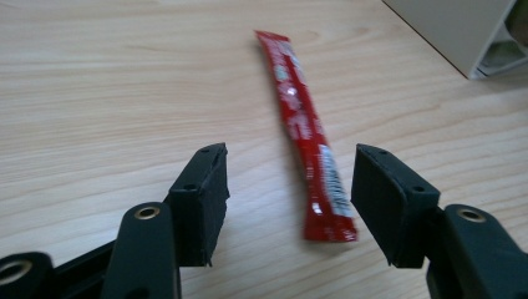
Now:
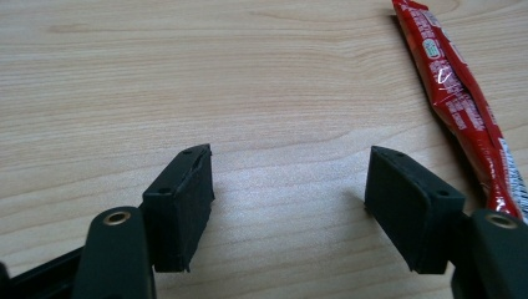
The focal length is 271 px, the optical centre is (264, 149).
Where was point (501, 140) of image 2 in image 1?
[322, 146]
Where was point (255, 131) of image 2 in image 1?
[116, 156]
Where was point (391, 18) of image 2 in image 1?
[258, 48]
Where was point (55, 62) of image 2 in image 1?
out of view
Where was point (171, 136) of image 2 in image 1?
[24, 169]
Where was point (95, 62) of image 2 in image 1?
out of view
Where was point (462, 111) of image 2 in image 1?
[298, 124]
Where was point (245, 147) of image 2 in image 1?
[104, 173]
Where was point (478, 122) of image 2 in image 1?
[308, 133]
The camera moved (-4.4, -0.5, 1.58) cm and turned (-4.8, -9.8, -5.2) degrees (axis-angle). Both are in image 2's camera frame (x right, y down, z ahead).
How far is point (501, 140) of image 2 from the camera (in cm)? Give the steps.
Same point in image 1: (322, 146)
Lens distortion: small
With the camera's turn undone = (322, 146) rotated by (4.8, 9.8, 5.2) degrees = (374, 130)
Parallax in x = 374 - 501 = -127 px
Pixels from centre = 374 - 264 = 110 px
Depth = (focal length * move right - pixels from centre * move ahead) / parallax = (271 * (-4.4) - 110 * 1.58) / (-127) = (-1192.4 - 173.8) / (-127) = -1366.2 / (-127) = 10.8 cm
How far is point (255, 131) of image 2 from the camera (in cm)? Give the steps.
Same point in image 1: (116, 156)
Lens distortion: small
With the camera's turn undone = (116, 156) rotated by (4.8, 9.8, 5.2) degrees = (172, 123)
Parallax in x = 172 - 255 = -83 px
Pixels from centre = 172 - 264 = -92 px
Depth = (focal length * move right - pixels from centre * move ahead) / parallax = (271 * (-4.4) - (-92) * 1.58) / (-83) = (-1192.4 - (-145.36)) / (-83) = -1047.04 / (-83) = 12.6 cm
